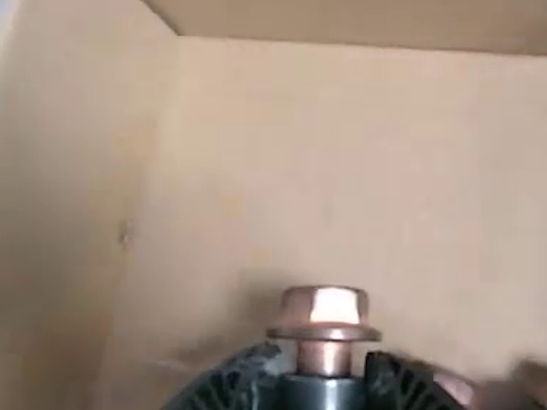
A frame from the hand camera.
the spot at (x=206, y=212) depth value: 173 mm
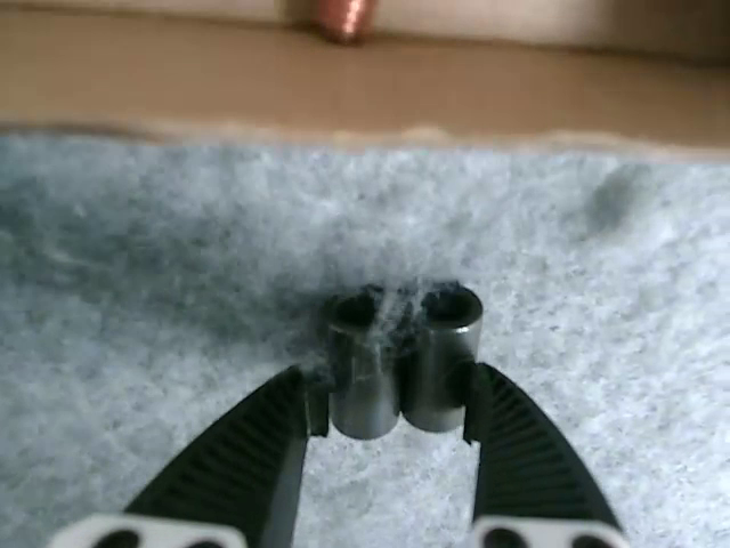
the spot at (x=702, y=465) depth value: 164 mm
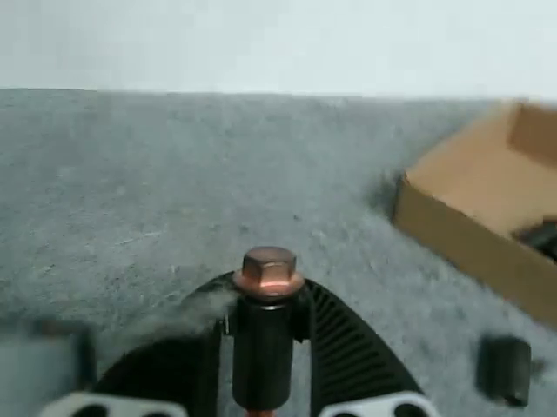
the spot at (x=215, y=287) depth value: 112 mm
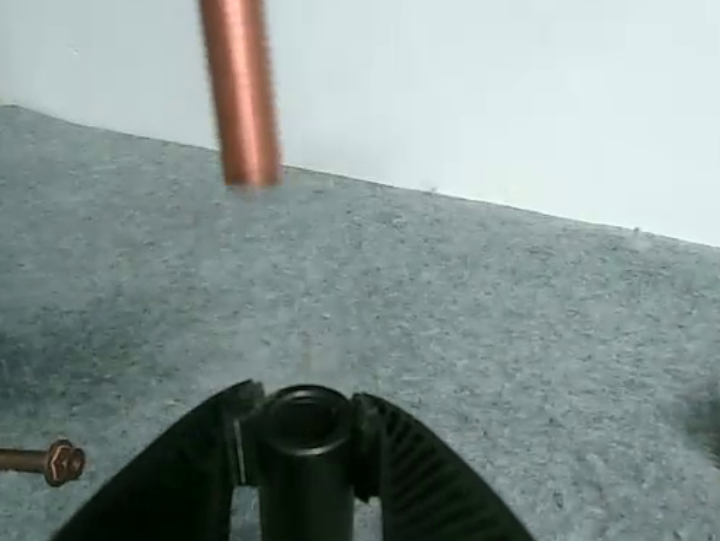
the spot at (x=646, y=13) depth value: 400 mm
